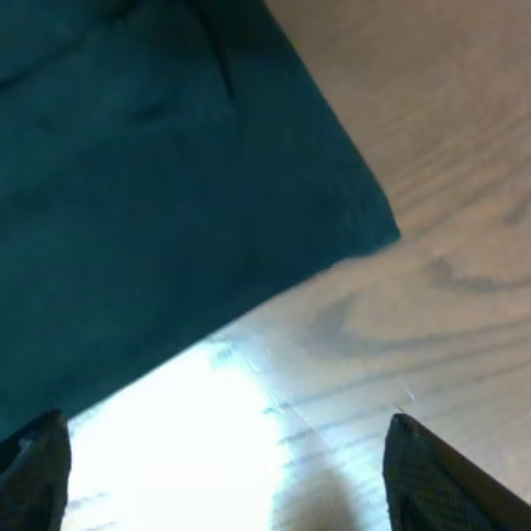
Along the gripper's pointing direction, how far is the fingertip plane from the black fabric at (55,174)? about 20.5 cm
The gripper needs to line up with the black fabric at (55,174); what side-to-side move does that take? 9.9 cm left
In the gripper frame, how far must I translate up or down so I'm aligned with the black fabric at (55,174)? 0.5 cm up
